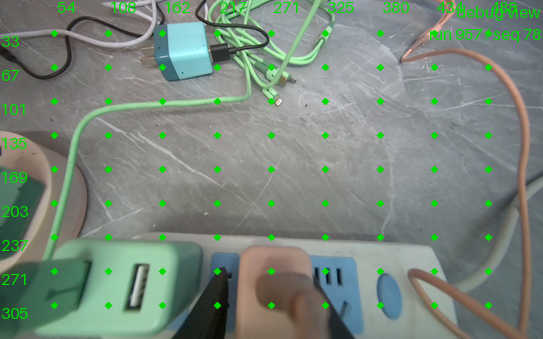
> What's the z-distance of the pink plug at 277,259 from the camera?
8.1 cm.
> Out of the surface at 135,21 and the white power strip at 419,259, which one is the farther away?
The surface at 135,21.
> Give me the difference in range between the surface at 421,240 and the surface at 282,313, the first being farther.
8.2 cm.
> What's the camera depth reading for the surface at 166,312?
6.1 cm.
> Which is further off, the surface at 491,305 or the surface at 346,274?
The surface at 491,305.
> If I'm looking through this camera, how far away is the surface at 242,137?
16.8 cm.
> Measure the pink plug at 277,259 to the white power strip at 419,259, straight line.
9.5 cm.
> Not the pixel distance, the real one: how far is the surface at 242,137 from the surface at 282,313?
12.5 cm.
